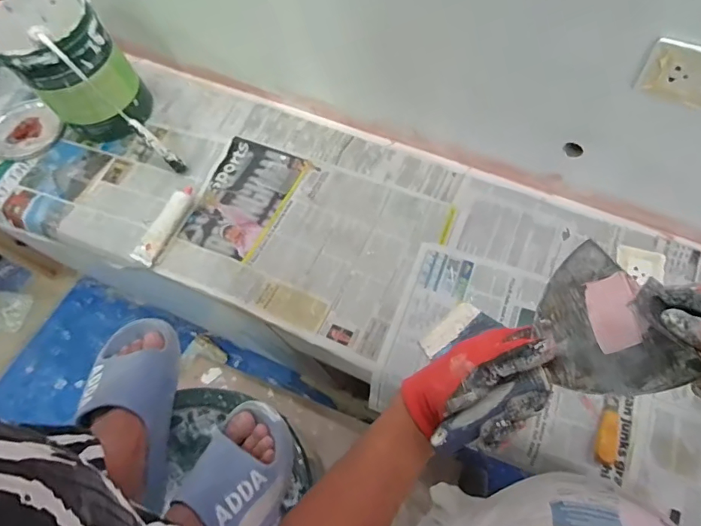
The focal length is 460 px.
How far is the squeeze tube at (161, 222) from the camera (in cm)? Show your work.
Edge pixels: (192, 187), (139, 262)
Physical span across the view ≈ 16.1 cm
Span in the image = √((192 - 139)² + (262 - 187)²) = 92 px
Depth = focal length · physical span / span in the image = 460 · 16.1 / 92 = 80.5 cm
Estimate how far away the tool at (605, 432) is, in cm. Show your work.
Edge pixels: (610, 397), (605, 466)
Physical span across the view ≈ 10.0 cm
Span in the image = √((610 - 605)² + (466 - 397)²) = 69 px
Depth = focal length · physical span / span in the image = 460 · 10.0 / 69 = 66.7 cm
